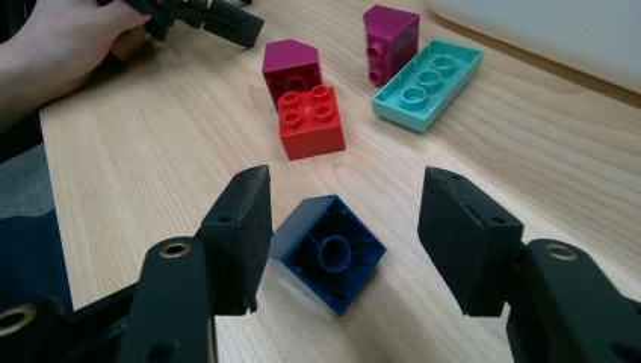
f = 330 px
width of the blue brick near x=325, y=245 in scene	39 millimeters.
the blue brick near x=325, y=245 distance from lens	125 millimeters.
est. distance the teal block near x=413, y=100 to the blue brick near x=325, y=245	99 millimeters.
